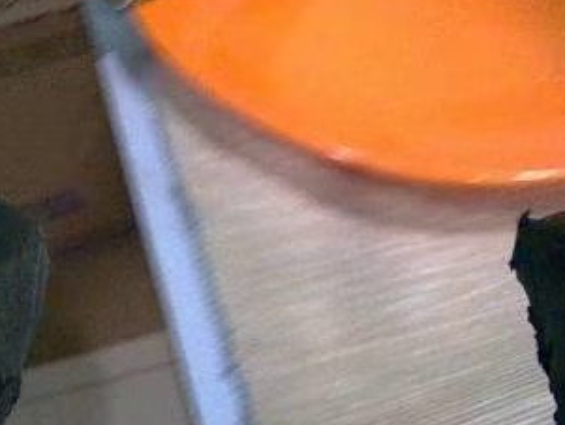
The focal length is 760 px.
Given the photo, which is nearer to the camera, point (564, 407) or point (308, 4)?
point (564, 407)

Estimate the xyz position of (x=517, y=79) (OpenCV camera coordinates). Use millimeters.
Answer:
(76, -43, 250)

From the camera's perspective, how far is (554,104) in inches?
9.55

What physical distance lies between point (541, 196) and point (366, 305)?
6.3 cm

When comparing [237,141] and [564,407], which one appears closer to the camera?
[564,407]

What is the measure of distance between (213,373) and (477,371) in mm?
69

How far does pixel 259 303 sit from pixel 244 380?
0.024 meters

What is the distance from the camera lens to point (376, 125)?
23.8 centimetres

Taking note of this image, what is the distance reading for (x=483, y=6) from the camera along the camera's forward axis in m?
0.274

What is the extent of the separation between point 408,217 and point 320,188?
0.028 m

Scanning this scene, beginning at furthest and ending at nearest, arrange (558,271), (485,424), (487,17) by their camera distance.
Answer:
1. (487,17)
2. (485,424)
3. (558,271)

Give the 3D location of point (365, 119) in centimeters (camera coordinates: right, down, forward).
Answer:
(2.6, -2.9, 24.0)

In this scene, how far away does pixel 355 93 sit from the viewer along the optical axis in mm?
249

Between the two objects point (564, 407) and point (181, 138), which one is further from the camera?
point (181, 138)

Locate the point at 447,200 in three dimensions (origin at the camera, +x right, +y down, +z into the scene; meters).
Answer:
(0.049, -0.004, 0.233)

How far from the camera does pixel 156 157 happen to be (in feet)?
0.823

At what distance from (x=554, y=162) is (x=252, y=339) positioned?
0.331ft

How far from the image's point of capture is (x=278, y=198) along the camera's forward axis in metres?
0.237

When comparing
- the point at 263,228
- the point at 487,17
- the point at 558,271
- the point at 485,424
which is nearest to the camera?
the point at 558,271

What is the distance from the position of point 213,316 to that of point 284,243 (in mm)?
31

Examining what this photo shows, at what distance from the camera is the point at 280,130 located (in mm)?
237

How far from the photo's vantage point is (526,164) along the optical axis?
22.5cm

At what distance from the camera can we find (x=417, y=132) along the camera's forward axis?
0.236m
